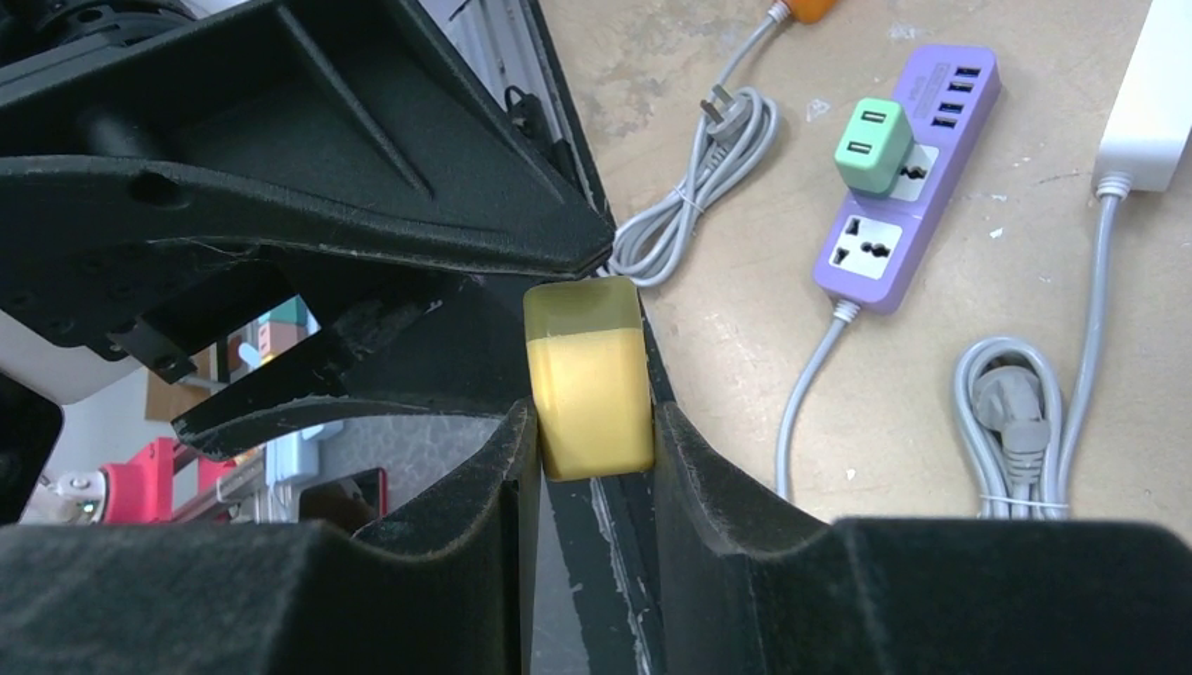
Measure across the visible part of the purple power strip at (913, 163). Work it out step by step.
Actual size ~ 16.0 cm
Edges: (851, 300), (967, 47)
Size in pixels = sqrt((967 - 851)**2 + (300 - 47)**2) = 278 px
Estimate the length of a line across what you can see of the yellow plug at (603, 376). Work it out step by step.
Actual size ~ 2.6 cm
Edges: (531, 385), (647, 372)
Size in pixels = sqrt((647 - 531)**2 + (385 - 372)**2) = 117 px
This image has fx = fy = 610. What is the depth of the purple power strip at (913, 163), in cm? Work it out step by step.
Depth = focal length * actual size / size in pixels = 610 * 16.0 / 278 = 35.1 cm
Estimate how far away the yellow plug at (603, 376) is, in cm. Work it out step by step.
Depth = focal length * actual size / size in pixels = 610 * 2.6 / 117 = 13.6 cm
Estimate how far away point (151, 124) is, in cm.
11.7
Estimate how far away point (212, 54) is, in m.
0.117
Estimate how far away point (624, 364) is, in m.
0.136
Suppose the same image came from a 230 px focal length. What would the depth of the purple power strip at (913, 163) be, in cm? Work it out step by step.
Depth = focal length * actual size / size in pixels = 230 * 16.0 / 278 = 13.2 cm
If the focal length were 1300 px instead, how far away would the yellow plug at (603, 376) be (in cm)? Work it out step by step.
Depth = focal length * actual size / size in pixels = 1300 * 2.6 / 117 = 28.9 cm
